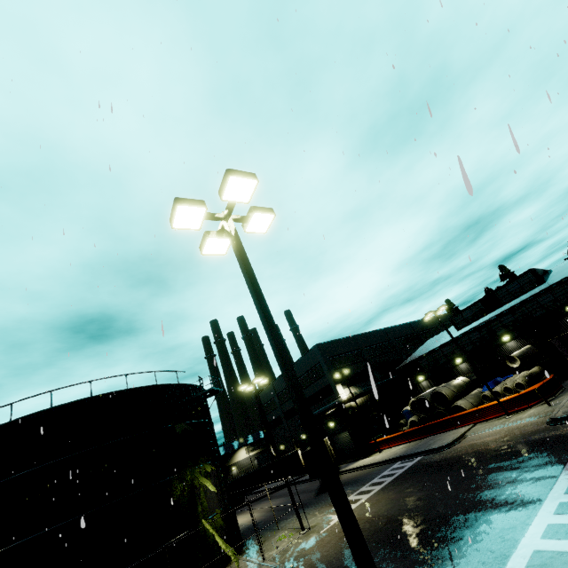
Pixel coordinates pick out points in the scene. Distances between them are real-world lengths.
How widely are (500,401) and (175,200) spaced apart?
2947 centimetres

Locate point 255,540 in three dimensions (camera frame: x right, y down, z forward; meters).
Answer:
(-2.18, 19.38, 21.42)

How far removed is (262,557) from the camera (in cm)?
1723

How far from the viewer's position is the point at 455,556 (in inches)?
373

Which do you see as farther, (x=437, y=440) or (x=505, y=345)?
(x=505, y=345)

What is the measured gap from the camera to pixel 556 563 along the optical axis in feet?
24.4

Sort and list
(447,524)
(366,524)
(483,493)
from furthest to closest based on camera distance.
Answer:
(366,524) > (483,493) > (447,524)

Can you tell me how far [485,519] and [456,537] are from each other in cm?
137

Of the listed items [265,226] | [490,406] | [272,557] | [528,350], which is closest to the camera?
[265,226]

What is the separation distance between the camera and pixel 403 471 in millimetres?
22031

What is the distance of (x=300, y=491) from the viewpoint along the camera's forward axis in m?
33.5

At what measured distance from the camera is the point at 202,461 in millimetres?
20953

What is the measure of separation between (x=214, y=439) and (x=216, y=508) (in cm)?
459

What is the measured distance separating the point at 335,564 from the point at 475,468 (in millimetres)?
9518

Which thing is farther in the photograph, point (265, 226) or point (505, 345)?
point (505, 345)

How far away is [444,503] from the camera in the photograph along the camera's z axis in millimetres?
13641

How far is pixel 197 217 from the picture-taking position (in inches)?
248

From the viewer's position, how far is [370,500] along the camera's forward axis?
1902cm

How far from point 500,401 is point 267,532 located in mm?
21718

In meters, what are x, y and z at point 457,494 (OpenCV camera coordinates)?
(8.51, 10.33, 13.92)

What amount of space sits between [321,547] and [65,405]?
17.1 meters

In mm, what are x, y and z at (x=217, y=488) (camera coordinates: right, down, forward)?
(-4918, 15217, 21125)
